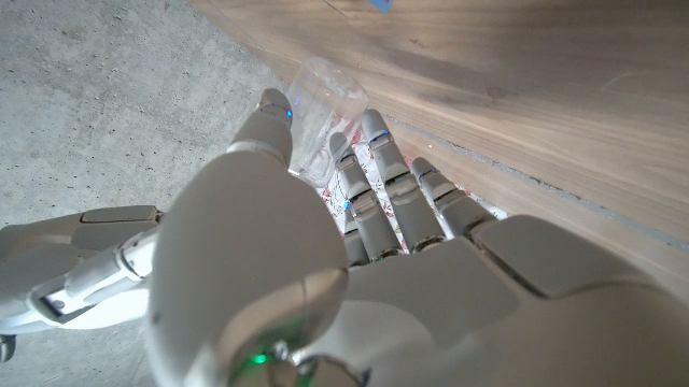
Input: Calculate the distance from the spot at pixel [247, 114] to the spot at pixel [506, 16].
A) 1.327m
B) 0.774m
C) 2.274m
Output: B)
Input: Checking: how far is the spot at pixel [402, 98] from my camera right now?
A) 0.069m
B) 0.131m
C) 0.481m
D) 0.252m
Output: D)
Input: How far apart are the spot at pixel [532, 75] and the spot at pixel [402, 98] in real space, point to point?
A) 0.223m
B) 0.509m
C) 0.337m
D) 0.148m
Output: D)
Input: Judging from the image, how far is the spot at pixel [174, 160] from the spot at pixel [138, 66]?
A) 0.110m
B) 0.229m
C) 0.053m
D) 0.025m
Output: B)
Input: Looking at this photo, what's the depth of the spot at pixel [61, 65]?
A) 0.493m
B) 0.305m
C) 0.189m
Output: A)
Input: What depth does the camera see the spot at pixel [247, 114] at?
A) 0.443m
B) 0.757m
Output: B)
